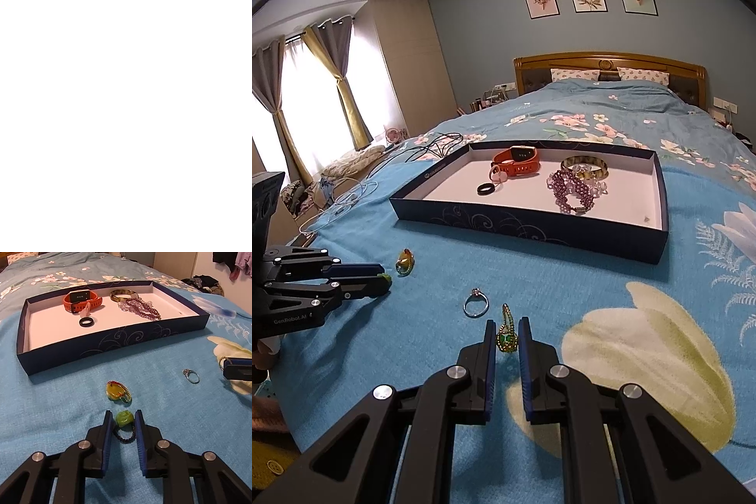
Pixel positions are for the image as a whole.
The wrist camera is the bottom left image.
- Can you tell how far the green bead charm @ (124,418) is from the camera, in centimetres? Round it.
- Estimated at 12 centimetres.
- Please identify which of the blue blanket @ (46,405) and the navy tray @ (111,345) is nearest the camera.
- The blue blanket is closest.
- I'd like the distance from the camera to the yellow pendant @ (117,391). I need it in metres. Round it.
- 0.14 metres, roughly.
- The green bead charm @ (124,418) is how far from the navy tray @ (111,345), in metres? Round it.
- Close to 0.09 metres.
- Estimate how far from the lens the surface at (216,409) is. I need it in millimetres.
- 144 millimetres or so.
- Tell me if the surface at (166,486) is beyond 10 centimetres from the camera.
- No
